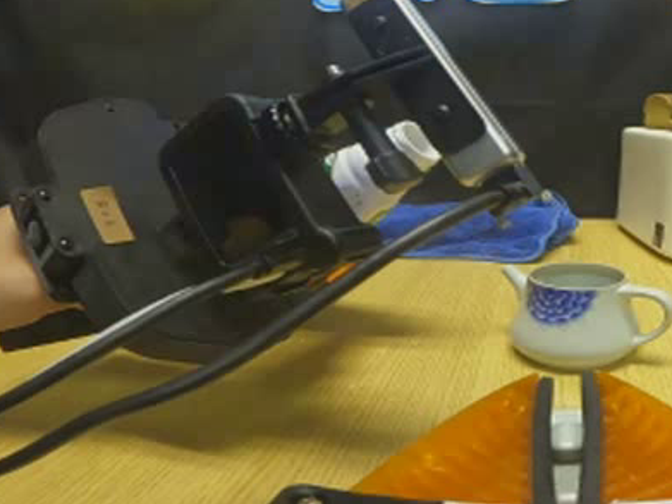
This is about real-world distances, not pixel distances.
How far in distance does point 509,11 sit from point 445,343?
50.0 centimetres

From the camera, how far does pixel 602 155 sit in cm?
60.4

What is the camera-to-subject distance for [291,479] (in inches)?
8.43

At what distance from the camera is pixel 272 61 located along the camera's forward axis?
0.711 metres

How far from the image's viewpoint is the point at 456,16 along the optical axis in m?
0.605

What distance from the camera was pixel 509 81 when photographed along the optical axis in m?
0.611

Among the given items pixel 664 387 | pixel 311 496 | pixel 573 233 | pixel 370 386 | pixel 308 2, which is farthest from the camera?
pixel 308 2

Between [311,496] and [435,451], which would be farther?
[435,451]

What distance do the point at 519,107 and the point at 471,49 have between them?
110 mm

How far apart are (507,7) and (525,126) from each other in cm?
18.4

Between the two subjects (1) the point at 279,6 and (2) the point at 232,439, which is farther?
(1) the point at 279,6

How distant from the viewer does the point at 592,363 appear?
0.285 m

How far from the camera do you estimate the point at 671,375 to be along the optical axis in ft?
0.832

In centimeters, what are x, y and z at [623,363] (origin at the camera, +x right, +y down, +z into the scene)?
(17.3, 8.4, 28.4)

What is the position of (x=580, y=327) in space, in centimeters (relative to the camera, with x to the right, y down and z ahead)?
(14.1, 5.3, 28.3)

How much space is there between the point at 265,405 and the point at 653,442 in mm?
234

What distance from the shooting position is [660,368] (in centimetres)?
26.5

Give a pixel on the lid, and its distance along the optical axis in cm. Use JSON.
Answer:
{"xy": [564, 434], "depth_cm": 10.3}
